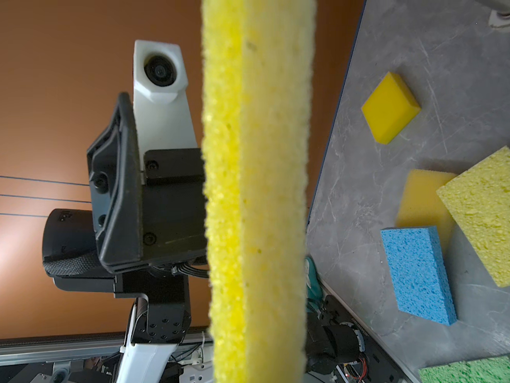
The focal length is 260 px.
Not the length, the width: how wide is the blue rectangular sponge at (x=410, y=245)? 7.3 cm.
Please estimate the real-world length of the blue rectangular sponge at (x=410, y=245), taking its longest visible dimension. 12.1 cm.
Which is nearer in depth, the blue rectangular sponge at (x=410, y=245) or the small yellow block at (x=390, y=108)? The blue rectangular sponge.
